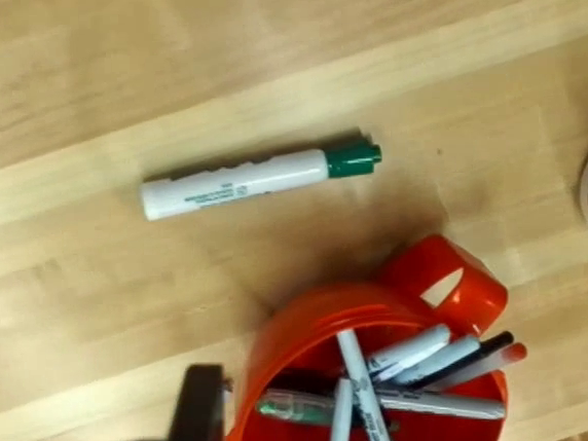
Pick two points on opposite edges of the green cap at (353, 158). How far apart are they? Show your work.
Actual size ≈ 2.6 cm
Edge pixels: (328, 163), (381, 154)
Apparent size = √((381 − 328)² + (163 − 154)²) = 54 px
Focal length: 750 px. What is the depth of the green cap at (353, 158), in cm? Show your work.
Distance = focal length × actual size ÷ apparent size = 750 × 2.6 ÷ 54 = 36.1 cm
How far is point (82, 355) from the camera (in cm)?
41.9
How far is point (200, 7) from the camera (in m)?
0.34
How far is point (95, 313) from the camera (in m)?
0.41
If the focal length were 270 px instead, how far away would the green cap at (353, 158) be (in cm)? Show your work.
Distance = focal length × actual size ÷ apparent size = 270 × 2.6 ÷ 54 = 13.0 cm
